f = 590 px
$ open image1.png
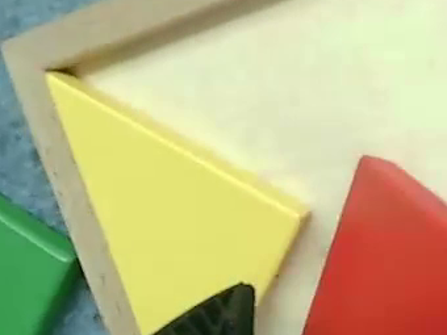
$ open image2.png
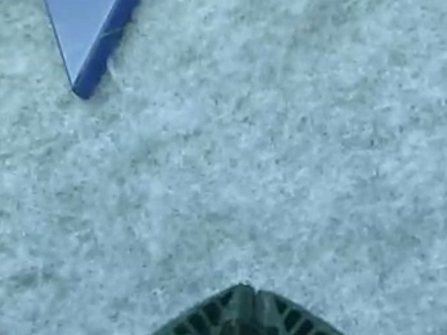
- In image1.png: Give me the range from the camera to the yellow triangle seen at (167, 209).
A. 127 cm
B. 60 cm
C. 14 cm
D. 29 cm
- C
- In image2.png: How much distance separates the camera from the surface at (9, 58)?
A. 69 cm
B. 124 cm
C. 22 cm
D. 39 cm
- C
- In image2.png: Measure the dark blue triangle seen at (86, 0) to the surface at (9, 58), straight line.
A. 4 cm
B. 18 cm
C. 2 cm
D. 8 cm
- A
